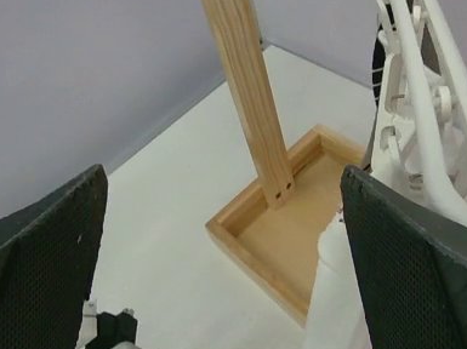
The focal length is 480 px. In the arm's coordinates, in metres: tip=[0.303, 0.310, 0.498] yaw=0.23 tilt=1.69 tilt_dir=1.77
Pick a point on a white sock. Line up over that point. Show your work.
White sock: pixel (332, 324)
Going straight down, the gripper lands: below the picture
Error right in the picture ≈ 0.025 m
Error up in the picture ≈ -0.003 m
Picture right, in the arm's axes = (cos(yaw), sin(yaw)) = (cos(0.23), sin(0.23)) = (0.974, 0.228)
Picture up, in the arm's axes = (-sin(yaw), cos(yaw)) = (-0.228, 0.974)
Move = error right × picture right + error up × picture up = 0.025 × (0.974, 0.228) + (-0.003) × (-0.228, 0.974) = (0.025, 0.003) m
Target = tip + move = (0.303, 0.310) + (0.025, 0.003) = (0.328, 0.313) m
Distance to move = √(0.025² + 0.003²) = 0.025 m
Lined up before the move (within 0.02 m)? 0.025 ≥ 0.02, so no
